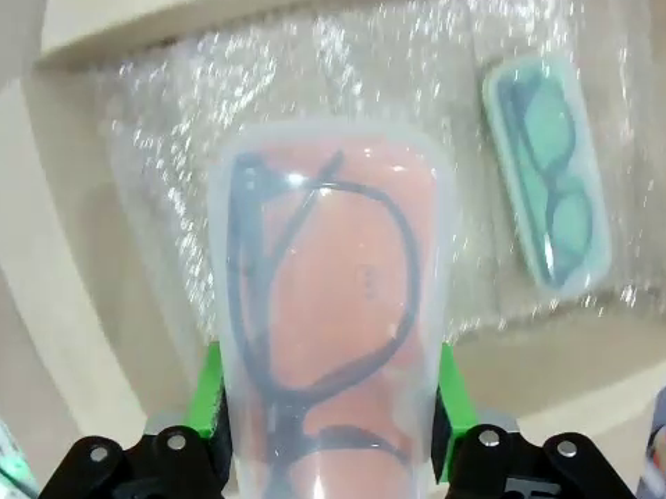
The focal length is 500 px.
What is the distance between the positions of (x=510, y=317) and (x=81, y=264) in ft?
0.930

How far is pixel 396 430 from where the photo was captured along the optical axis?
0.435 ft

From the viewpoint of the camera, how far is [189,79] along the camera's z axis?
26.5cm

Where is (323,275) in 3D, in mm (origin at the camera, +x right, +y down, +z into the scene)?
(-2, 7, 126)

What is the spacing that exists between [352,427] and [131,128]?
0.215 metres

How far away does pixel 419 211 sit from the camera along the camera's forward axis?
0.412 ft

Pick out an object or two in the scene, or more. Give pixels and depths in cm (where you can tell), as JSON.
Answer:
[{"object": "pale pink glasses case", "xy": [326, 359]}, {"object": "mint green case", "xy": [548, 168], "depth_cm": 29.2}]

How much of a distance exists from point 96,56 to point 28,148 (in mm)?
62

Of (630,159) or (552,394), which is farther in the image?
(630,159)

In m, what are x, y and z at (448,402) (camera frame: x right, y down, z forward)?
(0.029, 0.040, 0.124)

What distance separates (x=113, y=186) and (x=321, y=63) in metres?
0.136

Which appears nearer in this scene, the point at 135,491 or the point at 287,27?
the point at 135,491

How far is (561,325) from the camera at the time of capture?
0.339m

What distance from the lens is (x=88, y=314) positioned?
216 mm

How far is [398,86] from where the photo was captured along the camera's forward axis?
0.950 feet

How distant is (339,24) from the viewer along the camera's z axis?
271 millimetres

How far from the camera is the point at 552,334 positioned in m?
0.335

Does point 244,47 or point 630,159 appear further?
point 630,159
